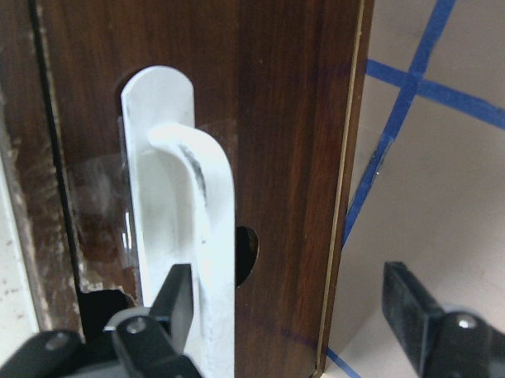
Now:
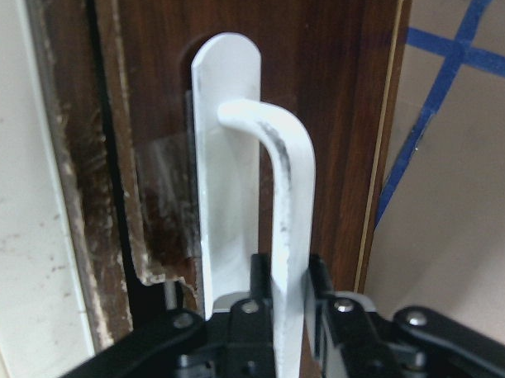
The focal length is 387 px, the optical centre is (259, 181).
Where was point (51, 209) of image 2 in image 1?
[4, 235]
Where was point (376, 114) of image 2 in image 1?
[338, 140]
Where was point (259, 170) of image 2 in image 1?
hidden
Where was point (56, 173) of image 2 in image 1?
[9, 203]
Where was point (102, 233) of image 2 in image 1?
[53, 258]
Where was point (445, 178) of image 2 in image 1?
[404, 202]
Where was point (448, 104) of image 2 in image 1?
[405, 131]
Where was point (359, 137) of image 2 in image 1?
[320, 162]
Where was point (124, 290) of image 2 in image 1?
[76, 313]
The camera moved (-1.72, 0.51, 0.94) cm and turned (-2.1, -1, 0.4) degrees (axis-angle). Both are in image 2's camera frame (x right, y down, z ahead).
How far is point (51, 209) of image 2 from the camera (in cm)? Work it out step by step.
Same point in image 1: (4, 235)
Lens distortion: small
Without the rotation = (4, 235) rotated by (2.1, 1, -0.4) degrees = (15, 222)
Disparity in x = 15 - 51 = -36 px
Pixels from centre = 15 - 259 = -244 px
Depth = (focal length * move right - pixels from centre * move ahead) / disparity = (387 * (-1.72) - (-244) * 0.94) / (-36) = (-665.64 - (-229.36)) / (-36) = -436.28 / (-36) = 12.1 cm
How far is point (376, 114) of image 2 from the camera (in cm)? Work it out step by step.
Same point in image 1: (338, 140)
Lens distortion: small
Without the rotation = (338, 140) rotated by (2.1, 1, -0.4) degrees = (345, 125)
Disparity in x = 345 - 376 = -31 px
Pixels from centre = 345 - 259 = 86 px
Depth = (focal length * move right - pixels from centre * move ahead) / disparity = (387 * (-1.72) - 86 * 0.94) / (-31) = (-665.64 - 80.84) / (-31) = -746.48 / (-31) = 24.1 cm
